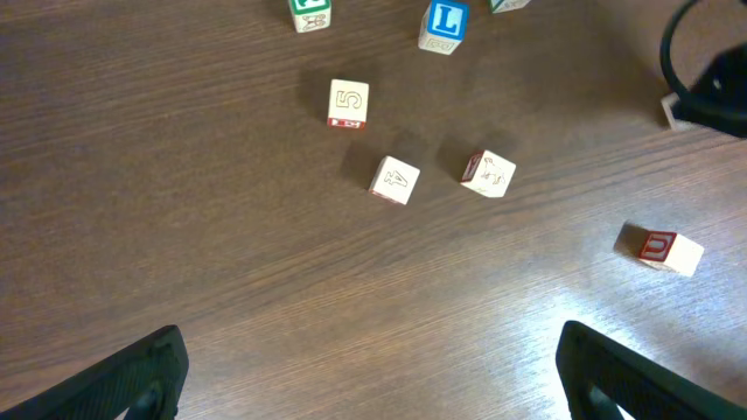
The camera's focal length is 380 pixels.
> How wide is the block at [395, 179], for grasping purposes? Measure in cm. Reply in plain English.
For the block at [395, 179], the width is 3.2 centimeters.
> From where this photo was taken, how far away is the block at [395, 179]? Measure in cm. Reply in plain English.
Along the camera's viewing axis, the block at [395, 179] is 30.3 centimeters out.
